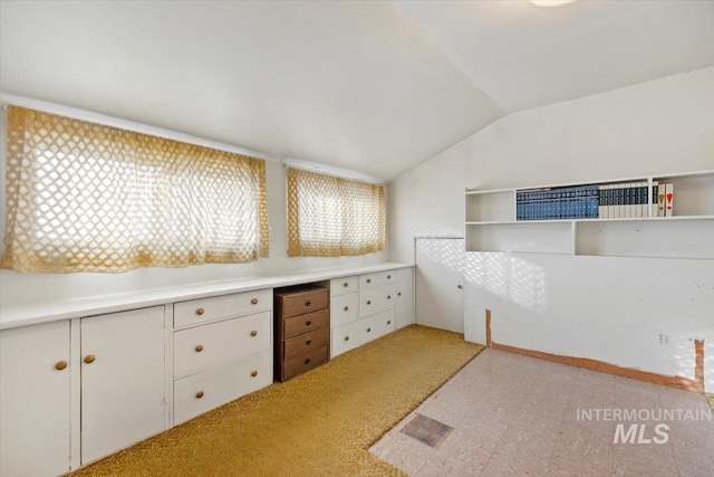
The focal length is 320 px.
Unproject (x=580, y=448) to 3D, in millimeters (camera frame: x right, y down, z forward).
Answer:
(1217, 1141, 1742)

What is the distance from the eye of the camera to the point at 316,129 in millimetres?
2754

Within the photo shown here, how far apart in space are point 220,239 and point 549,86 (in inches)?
122

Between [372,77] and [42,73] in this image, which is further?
[372,77]

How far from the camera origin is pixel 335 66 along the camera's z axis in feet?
6.91

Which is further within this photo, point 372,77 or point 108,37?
point 372,77

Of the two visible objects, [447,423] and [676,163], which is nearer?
[447,423]

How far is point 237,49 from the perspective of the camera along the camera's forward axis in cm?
177

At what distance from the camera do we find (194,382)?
2041 mm

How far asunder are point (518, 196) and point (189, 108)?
2978mm

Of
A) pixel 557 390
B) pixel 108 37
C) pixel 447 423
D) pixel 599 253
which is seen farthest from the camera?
pixel 599 253

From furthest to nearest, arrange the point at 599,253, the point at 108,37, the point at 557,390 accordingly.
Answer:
1. the point at 599,253
2. the point at 557,390
3. the point at 108,37

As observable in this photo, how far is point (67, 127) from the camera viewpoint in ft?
6.14

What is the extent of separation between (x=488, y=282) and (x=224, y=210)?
8.62 ft

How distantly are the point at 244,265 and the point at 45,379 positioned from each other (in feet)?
4.81

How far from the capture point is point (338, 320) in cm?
306

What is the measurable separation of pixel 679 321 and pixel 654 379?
497mm

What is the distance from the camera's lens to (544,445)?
177 centimetres

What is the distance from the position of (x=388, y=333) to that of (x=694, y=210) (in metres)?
2.91

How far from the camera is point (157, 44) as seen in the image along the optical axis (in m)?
1.62

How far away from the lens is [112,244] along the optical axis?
2.03 m

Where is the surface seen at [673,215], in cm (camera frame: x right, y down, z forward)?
(261, -19, 264)

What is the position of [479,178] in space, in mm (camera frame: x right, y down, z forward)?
(1382, -682, 3623)
